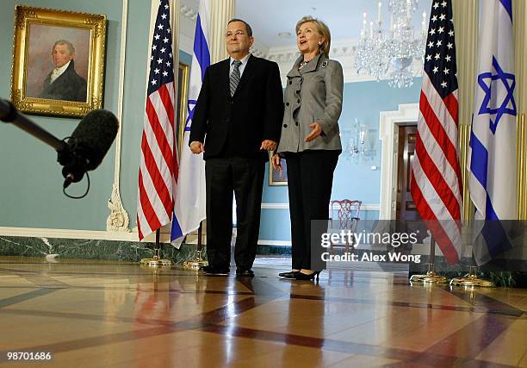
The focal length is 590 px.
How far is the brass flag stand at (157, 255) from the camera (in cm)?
493.8
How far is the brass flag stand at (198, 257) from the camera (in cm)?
484.8
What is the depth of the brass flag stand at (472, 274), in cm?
388.9
